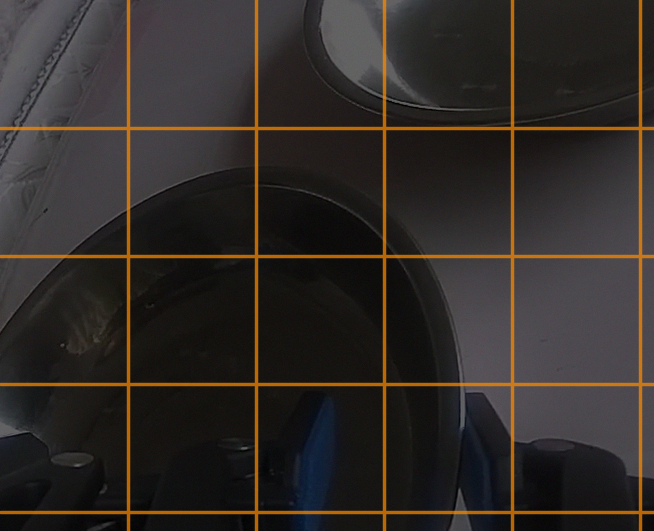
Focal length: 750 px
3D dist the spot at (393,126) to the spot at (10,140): 37 cm
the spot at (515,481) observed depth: 10 cm
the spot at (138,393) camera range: 21 cm
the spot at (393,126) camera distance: 27 cm
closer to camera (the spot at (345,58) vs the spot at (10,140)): the spot at (345,58)
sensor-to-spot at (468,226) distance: 22 cm
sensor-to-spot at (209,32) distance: 39 cm
